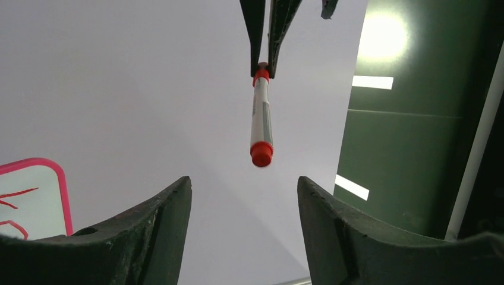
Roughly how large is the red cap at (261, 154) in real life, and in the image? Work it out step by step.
Actual size ≈ 1.2 cm
Edges: (261, 141), (261, 167)
Size in the image = 167 - 141 = 26 px
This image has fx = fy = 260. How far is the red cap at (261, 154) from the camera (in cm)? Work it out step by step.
Depth = focal length * actual size / size in the image = 260 * 1.2 / 26 = 12.0 cm
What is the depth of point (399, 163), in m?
1.162
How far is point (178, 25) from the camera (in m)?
0.597
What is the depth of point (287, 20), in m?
0.187
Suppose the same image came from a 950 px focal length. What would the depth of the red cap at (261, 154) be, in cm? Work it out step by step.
Depth = focal length * actual size / size in the image = 950 * 1.2 / 26 = 43.8 cm
